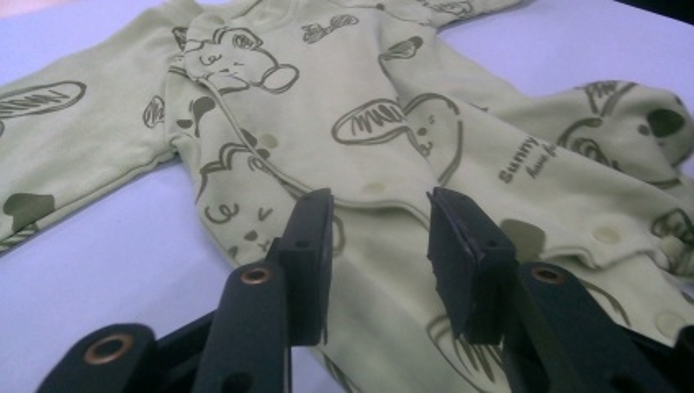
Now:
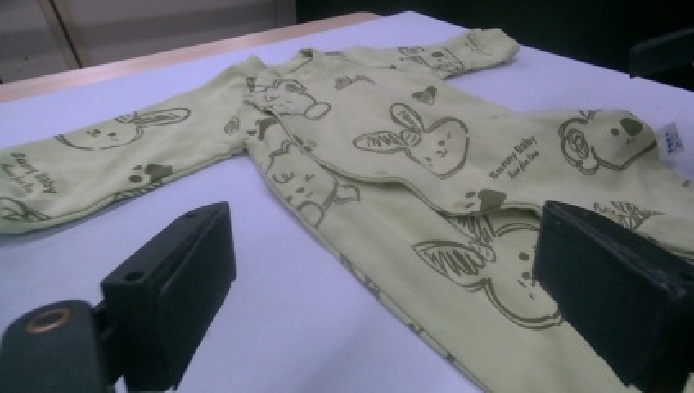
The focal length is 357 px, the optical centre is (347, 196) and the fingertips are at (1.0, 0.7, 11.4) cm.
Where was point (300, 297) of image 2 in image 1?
out of view
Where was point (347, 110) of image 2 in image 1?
[322, 78]
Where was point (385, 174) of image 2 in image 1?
[379, 192]
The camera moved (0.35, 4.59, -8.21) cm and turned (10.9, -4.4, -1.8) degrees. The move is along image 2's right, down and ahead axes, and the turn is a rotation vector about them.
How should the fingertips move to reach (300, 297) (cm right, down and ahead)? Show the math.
Same point in image 1: out of view, so can't triangulate
Estimated depth ≈ 17.6 cm
Right of the camera = (x - centre x) · depth / focal length = (300 - 347) · 17.6 / 357 = -2.3 cm
Down from the camera = (y - centre y) · depth / focal length = (297 - 196) · 17.6 / 357 = 5.0 cm
From the fingertips = (right, down, depth) - fingertips = (-2.3, 5.0, 17.6) - (1.0, 0.7, 11.4) = (-3.3, 4.3, 6.2) cm
Between the fingers? no
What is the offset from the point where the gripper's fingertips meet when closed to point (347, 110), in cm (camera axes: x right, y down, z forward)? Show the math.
Same point in image 1: (322, 78)
Lens distortion: small
Without the rotation = (322, 78) rotated by (-10.9, 4.4, 1.8) degrees = (353, 150)
Shift in y = 150 - 110 = 40 px
Pixels from centre = 150 - 196 = -46 px
Depth = (focal length · move down - pixels from centre · move ahead) / shift = (357 · 4.59 - (-46) · (-8.21)) / 40 = (1638.63 - 377.66) / 40 = 1260.97 / 40 = 31.5 cm
Right of the camera = (x - centre x) · depth / focal length = (347 - 347) · 31.5 / 357 = 0.0 cm
Down from the camera = (y - centre y) · depth / focal length = (110 - 196) · 31.5 / 357 = -7.6 cm
From the fingertips = (right, down, depth) - fingertips = (0.0, -7.6, 31.5) - (1.0, 0.7, 11.4) = (-1.0, -8.3, 20.1) cm
Between the fingers? no
